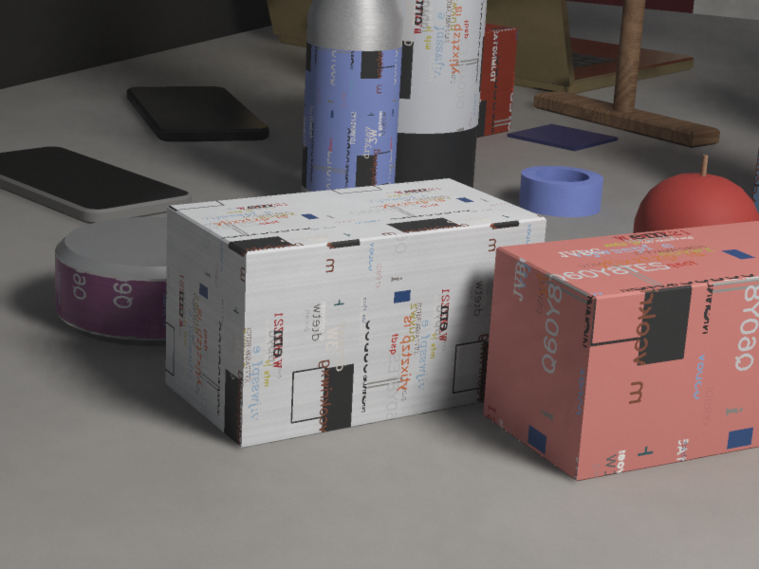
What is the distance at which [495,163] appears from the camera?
3.234 ft

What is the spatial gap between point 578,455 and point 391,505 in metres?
0.07

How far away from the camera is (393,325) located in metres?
0.55

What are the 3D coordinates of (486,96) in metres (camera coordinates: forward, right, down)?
(1.056, 0.075, -0.133)

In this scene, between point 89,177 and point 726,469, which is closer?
point 726,469

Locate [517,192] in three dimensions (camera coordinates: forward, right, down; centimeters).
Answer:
(91.4, 8.5, -5.7)

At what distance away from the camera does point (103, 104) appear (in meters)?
1.10

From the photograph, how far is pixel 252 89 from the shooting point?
3.915 feet

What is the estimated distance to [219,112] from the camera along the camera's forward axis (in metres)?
1.06

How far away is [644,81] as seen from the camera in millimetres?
1329

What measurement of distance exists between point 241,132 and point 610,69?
42.7 centimetres

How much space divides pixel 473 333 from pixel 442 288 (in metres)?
0.03

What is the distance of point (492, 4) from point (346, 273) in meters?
0.75

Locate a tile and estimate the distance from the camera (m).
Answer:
[563, 137], 1.066 m

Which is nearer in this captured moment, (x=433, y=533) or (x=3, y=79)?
(x=433, y=533)

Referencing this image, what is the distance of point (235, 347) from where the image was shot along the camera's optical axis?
1.723 feet

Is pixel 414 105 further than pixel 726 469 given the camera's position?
Yes

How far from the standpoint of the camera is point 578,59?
134.5 centimetres
